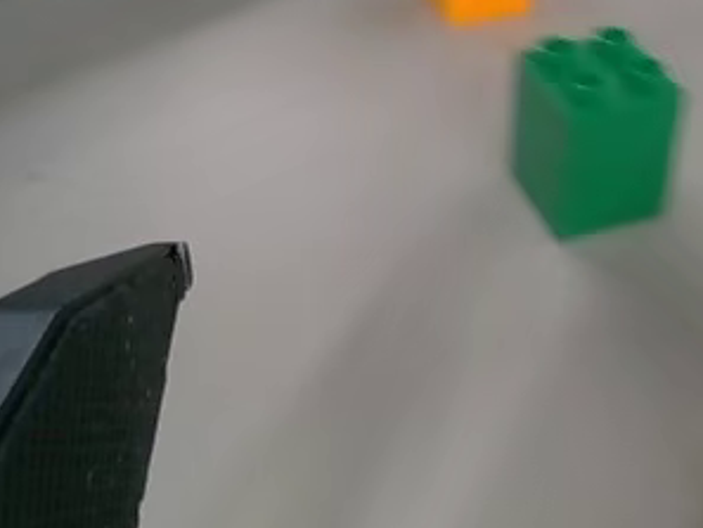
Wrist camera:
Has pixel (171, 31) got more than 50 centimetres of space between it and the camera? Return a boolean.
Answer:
false
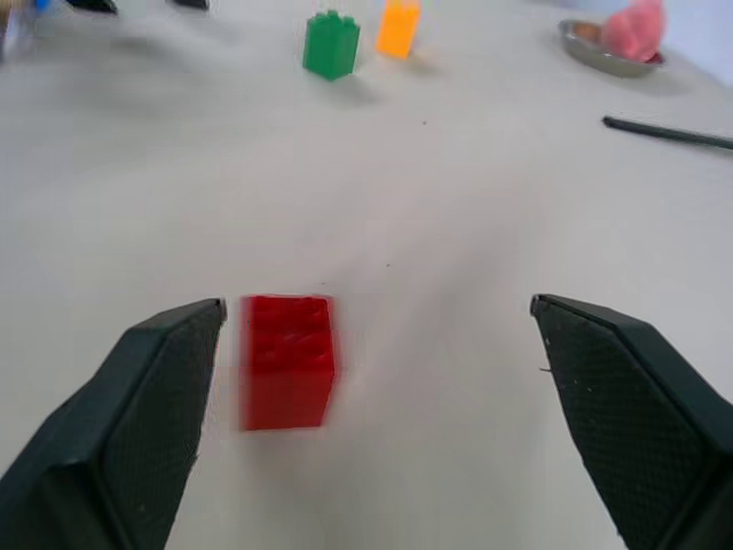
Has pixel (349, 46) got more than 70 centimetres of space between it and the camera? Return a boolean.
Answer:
false
